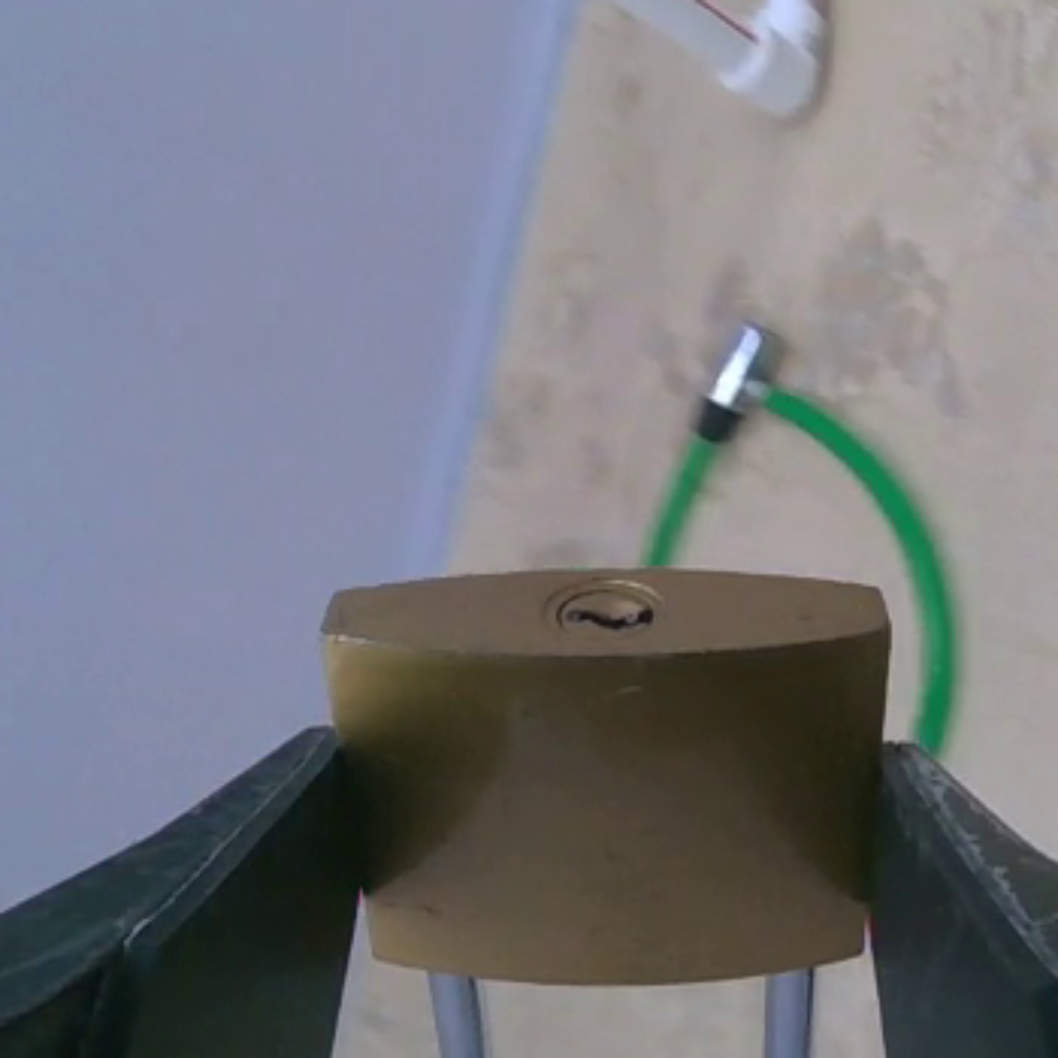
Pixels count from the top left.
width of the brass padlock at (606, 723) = 5.4 centimetres
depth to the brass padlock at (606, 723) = 12.5 centimetres
